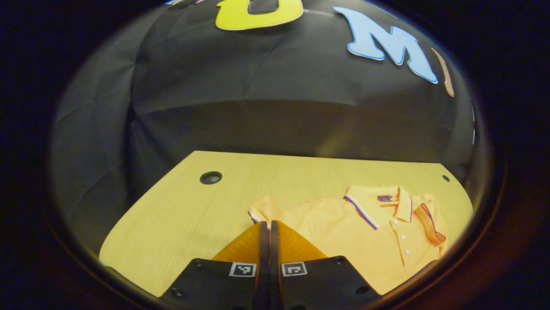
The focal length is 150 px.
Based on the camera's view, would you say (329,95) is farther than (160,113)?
No

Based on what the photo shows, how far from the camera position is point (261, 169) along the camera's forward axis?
1.232ft

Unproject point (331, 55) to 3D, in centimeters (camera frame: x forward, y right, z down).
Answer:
(28.4, 15.5, -30.3)

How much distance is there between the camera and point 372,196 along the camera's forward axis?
0.260 m

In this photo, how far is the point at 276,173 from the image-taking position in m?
0.361

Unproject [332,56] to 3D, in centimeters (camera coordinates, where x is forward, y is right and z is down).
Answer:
(28.5, 15.8, -30.1)

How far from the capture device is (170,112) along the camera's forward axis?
0.421 meters

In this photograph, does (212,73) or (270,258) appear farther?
(212,73)

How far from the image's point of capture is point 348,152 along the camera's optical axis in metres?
0.416

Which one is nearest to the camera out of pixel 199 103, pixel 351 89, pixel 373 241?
pixel 373 241

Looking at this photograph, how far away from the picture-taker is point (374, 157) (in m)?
0.411

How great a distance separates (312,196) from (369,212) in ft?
0.407

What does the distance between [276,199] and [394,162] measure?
45.6cm

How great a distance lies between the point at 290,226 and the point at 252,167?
21.3 centimetres

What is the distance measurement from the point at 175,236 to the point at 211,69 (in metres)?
0.486

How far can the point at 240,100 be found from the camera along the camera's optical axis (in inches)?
15.14

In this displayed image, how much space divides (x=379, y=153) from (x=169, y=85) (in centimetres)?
78.6

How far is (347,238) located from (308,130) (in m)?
0.322

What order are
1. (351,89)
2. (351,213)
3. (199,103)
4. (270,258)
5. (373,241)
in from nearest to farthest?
(270,258), (373,241), (351,213), (351,89), (199,103)

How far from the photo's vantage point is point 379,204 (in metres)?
0.233

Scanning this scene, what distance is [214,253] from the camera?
151 mm

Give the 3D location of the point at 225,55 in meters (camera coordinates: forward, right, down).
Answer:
(0.322, -0.142, -0.337)

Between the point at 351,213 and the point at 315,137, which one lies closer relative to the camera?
the point at 351,213
